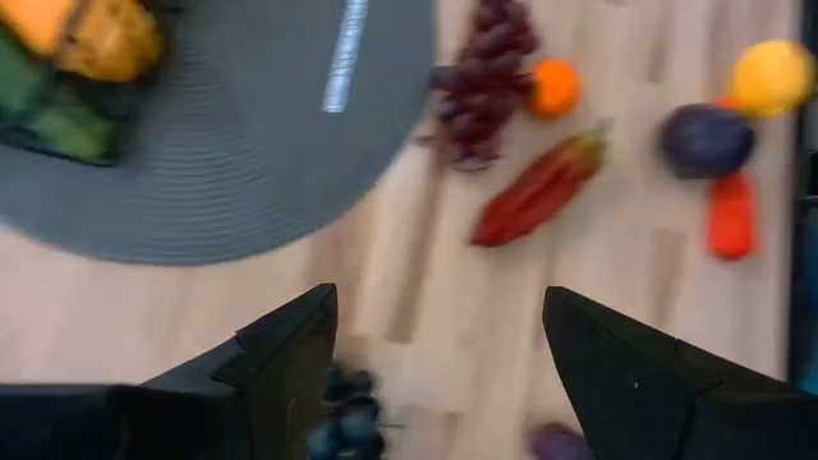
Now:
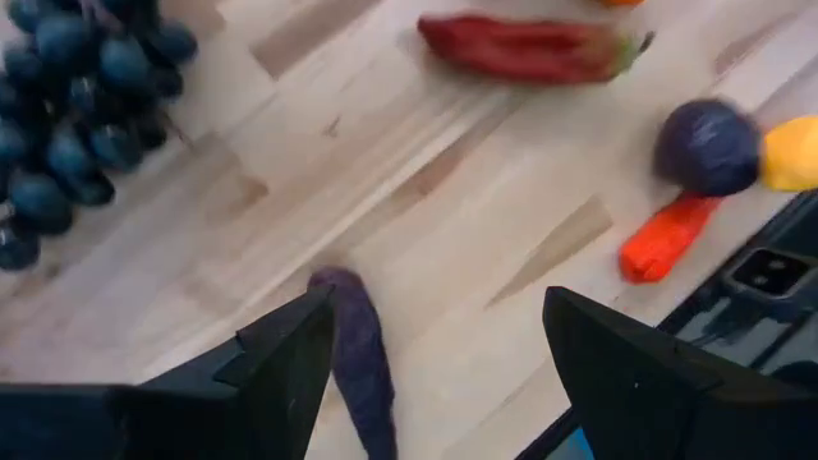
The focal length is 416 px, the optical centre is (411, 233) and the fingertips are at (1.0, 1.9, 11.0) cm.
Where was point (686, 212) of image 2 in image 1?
[727, 188]
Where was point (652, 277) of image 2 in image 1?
[743, 249]
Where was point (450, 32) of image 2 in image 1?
[492, 231]
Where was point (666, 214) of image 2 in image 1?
[715, 199]
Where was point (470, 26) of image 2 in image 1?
[497, 217]
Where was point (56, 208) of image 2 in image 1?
out of view
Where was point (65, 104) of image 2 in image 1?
out of view
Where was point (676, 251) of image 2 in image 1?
[745, 219]
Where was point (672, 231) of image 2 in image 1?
[730, 208]
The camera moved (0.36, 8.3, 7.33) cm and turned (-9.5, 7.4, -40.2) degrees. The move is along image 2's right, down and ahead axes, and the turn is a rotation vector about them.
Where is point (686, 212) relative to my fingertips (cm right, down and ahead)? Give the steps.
Same point in image 1: (727, 188)
Lens distortion: small
Without the rotation = (727, 188) rotated by (9.5, -7.4, 40.2) degrees = (632, 310)
Disparity in y = 310 − 212 = 98 px
Pixels from centre = 310 − 233 = 77 px
Depth = (focal length × move down − pixels from centre × move ahead) ÷ disparity = (416 × 8.3 − 77 × 7.33) ÷ 98 = (3452.8 − 564.41) ÷ 98 = 2888.39 ÷ 98 = 29.5 cm
Right of the camera ≈ 19.8 cm
Down from the camera ≈ -1.5 cm
From the fingertips = (right, down, depth) − fingertips = (19.8, -1.5, 29.5) − (1.0, 1.9, 11.0) = (18.8, -3.4, 18.5) cm
Between the fingers? no
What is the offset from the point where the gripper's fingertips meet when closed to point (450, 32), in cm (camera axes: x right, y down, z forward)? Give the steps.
Same point in image 1: (492, 231)
Lens distortion: small
Without the rotation = (492, 231) rotated by (9.5, -7.4, 40.2) degrees = (447, 202)
Disparity in y = 202 − 32 = 170 px
Pixels from centre = 202 − 233 = -31 px
Depth = (focal length × move down − pixels from centre × move ahead) ÷ disparity = (416 × 8.3 − (-31) × 7.33) ÷ 170 = (3452.8 − (-227.23)) ÷ 170 = 3680.03 ÷ 170 = 21.6 cm
Right of the camera = (x − centre x) × depth ÷ focal length = (450 − 411) × 21.6 ÷ 416 = 2.0 cm
Down from the camera = (y − centre y) × depth ÷ focal length = (32 − 233) × 21.6 ÷ 416 = -10.4 cm
From the fingertips = (right, down, depth) − fingertips = (2.0, -10.4, 21.6) − (1.0, 1.9, 11.0) = (1.0, -12.3, 10.6) cm
Between the fingers? no
